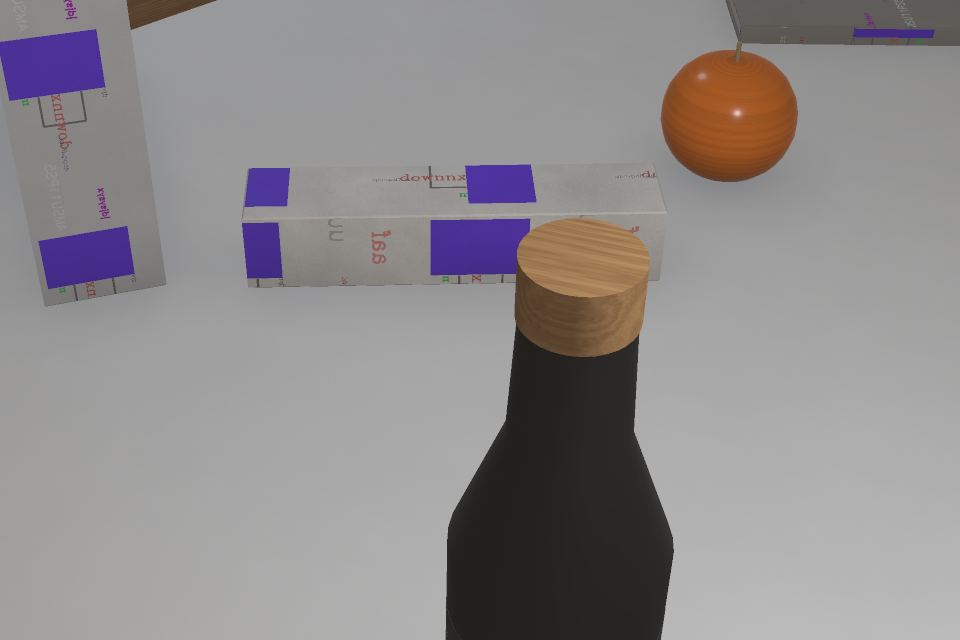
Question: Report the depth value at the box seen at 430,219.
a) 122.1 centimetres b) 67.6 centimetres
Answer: b)

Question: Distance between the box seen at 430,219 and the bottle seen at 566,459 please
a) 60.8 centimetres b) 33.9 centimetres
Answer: b)

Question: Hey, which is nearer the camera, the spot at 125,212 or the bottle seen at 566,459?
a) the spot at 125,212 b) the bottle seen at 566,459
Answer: b)

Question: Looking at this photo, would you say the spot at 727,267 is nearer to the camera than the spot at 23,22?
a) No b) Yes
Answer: a)

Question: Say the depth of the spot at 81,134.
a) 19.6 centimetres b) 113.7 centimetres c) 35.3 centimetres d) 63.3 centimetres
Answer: d)

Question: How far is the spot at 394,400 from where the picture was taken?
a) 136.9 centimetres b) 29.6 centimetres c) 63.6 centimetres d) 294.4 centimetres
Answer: c)

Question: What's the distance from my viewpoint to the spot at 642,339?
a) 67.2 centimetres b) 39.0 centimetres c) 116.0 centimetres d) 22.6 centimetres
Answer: a)

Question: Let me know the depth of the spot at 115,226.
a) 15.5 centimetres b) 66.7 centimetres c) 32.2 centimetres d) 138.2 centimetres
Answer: b)

